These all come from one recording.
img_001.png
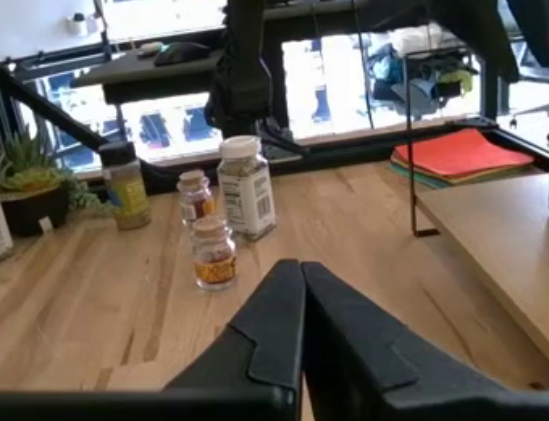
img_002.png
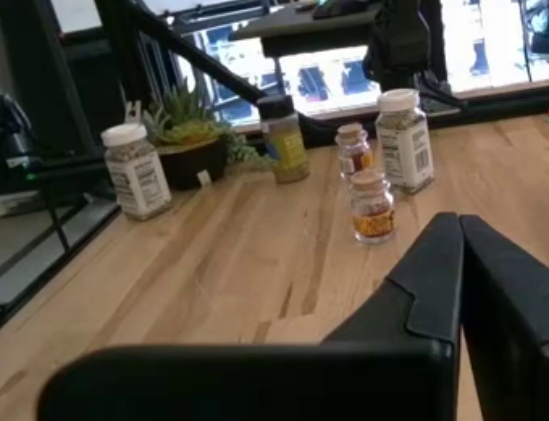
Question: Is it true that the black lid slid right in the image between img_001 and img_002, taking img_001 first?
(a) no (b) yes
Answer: (b) yes

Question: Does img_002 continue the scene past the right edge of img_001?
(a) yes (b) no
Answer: (b) no

